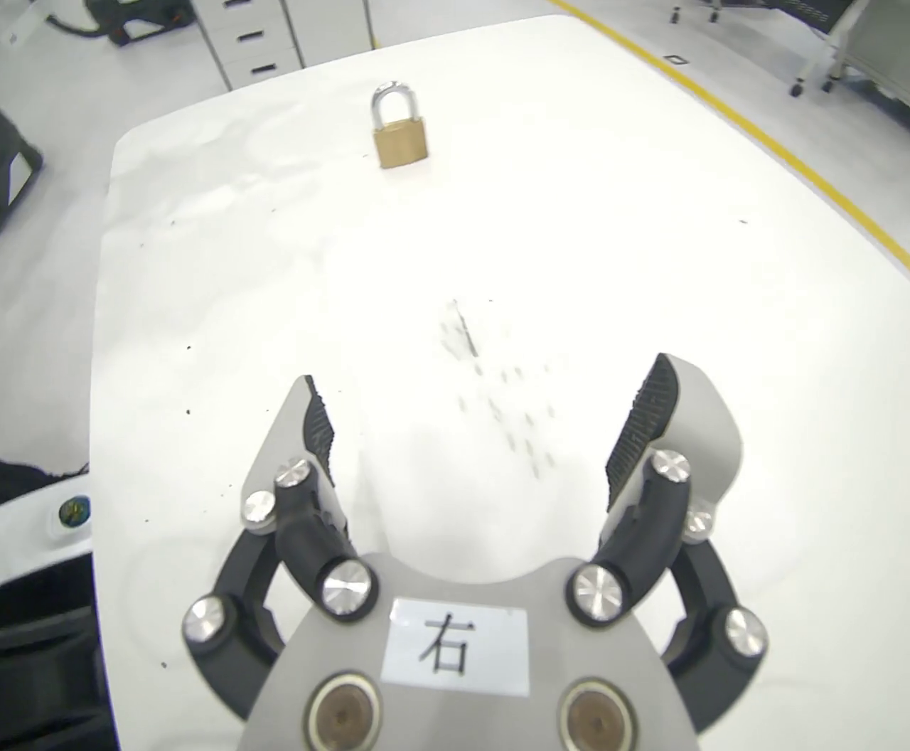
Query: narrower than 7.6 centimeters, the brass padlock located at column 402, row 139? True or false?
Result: true
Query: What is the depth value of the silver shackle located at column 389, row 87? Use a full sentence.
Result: The camera depth at the silver shackle located at column 389, row 87 is 25.8 centimeters.
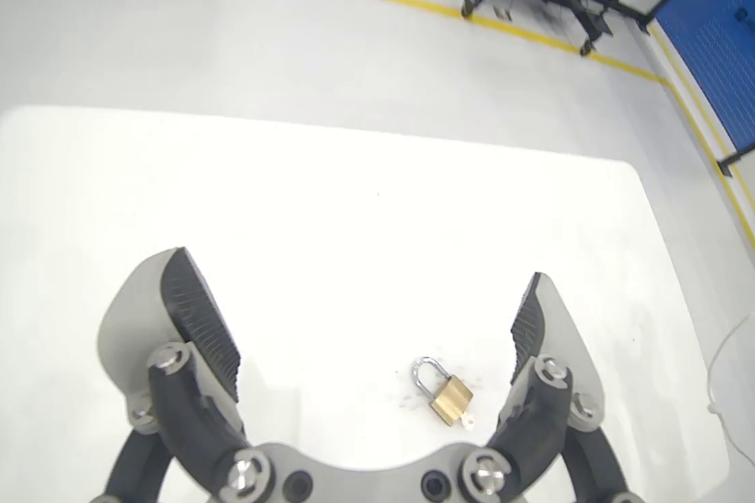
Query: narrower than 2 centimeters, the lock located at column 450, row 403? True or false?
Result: false
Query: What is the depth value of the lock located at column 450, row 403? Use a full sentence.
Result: The camera depth at the lock located at column 450, row 403 is 35.6 centimeters.
